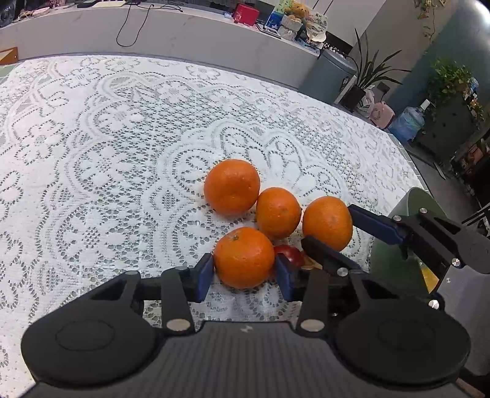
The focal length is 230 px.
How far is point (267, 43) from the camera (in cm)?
114.9
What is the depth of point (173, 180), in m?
0.200
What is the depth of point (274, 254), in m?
0.157
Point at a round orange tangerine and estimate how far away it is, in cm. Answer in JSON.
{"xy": [244, 258], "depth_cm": 14.3}
